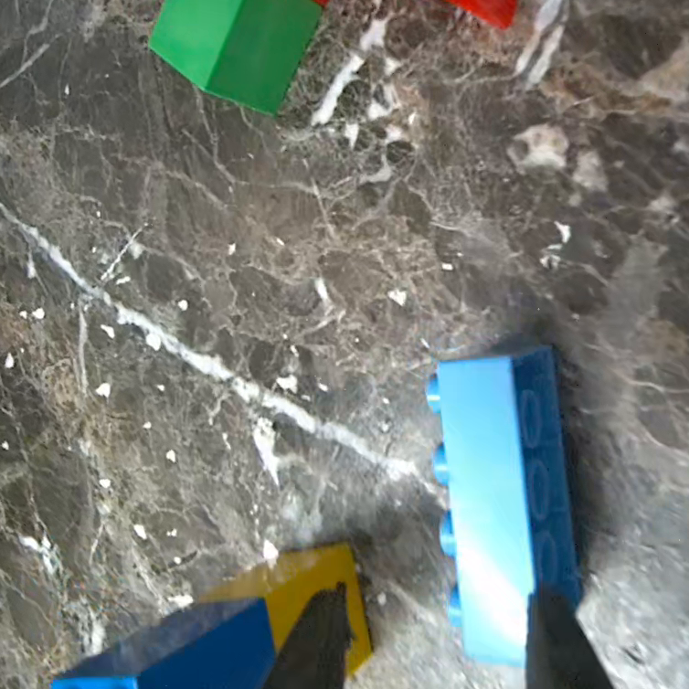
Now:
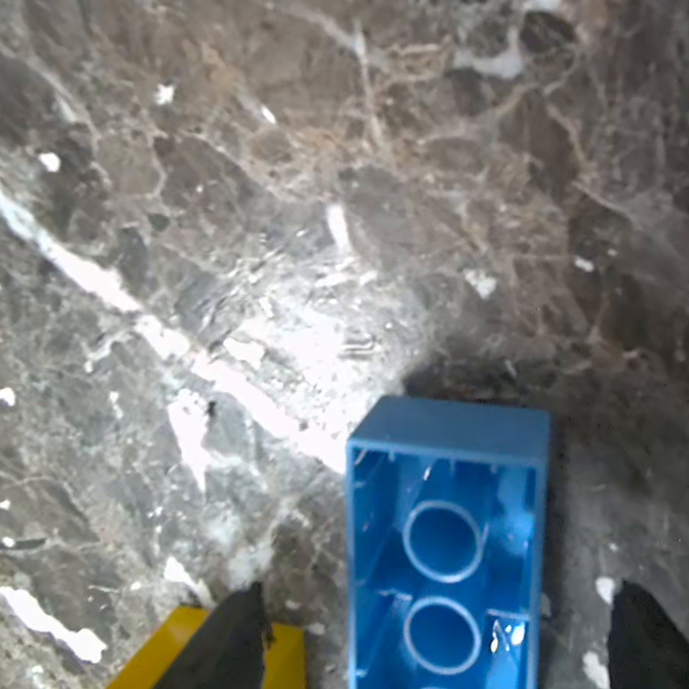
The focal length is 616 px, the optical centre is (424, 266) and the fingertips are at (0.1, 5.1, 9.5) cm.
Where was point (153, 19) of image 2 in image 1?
[222, 212]
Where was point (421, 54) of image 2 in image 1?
[344, 183]
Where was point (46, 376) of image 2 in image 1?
[189, 435]
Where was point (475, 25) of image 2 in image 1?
[365, 159]
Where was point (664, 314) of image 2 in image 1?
[496, 280]
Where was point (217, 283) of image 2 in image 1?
[268, 345]
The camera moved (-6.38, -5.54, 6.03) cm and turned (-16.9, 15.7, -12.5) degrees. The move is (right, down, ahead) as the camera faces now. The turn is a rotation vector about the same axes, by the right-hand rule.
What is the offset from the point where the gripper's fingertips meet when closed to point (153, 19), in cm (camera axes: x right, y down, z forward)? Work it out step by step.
In image 1: (222, 212)
Lens distortion: small
Corrected for the turn = (222, 212) rotated by (16.9, -15.7, 12.5) degrees = (25, -82)
Shift in x = 25 - 153 = -128 px
Pixels from centre = 25 - 424 = -399 px
Depth = (focal length × move right - pixels from centre × move ahead) / shift = (616 × (-6.38) - (-399) × 6.03) / (-128) = (-3930.08 - (-2405.97)) / (-128) = -1524.11 / (-128) = 11.9 cm
Right of the camera ≈ -5.2 cm
Down from the camera ≈ -4.5 cm
Offset = (right, down, depth) - fingertips = (-5.2, -4.5, 11.9) - (0.1, 5.1, 9.5) = (-5.3, -9.6, 2.4) cm
If I closed now, would that point be between the fingertips? no
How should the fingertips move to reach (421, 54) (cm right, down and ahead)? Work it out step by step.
In image 1: (344, 183)
Lens distortion: small
Corrected for the turn = (344, 183) rotated by (16.9, -15.7, 12.5) degrees = (191, -70)
Shift in x = 191 - 421 = -230 px
Pixels from centre = 191 - 424 = -233 px
Depth = (focal length × move right - pixels from centre × move ahead) / shift = (616 × (-6.38) - (-233) × 6.03) / (-230) = (-3930.08 - (-1404.99)) / (-230) = -2525.09 / (-230) = 11.0 cm
Right of the camera ≈ 0.0 cm
Down from the camera ≈ -3.5 cm
Offset = (right, down, depth) - fingertips = (0.0, -3.5, 11.0) - (0.1, 5.1, 9.5) = (-0.1, -8.6, 1.5) cm
If I closed now, would that point be between the fingertips? no
